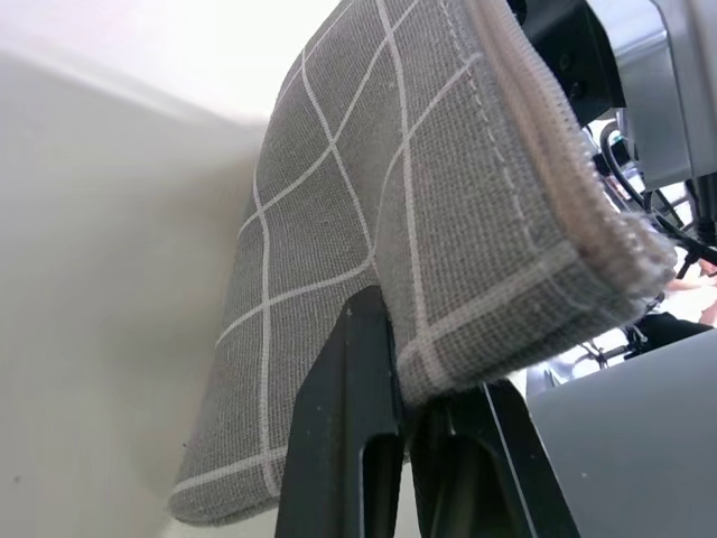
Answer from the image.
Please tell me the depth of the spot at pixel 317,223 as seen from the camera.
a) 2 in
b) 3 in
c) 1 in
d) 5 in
d
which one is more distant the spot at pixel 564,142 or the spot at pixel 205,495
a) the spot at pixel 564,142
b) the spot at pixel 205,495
b
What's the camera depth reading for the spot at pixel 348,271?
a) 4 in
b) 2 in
a
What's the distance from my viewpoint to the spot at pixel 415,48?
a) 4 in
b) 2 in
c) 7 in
a
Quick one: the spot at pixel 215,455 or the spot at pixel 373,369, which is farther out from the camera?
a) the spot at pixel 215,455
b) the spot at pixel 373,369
a
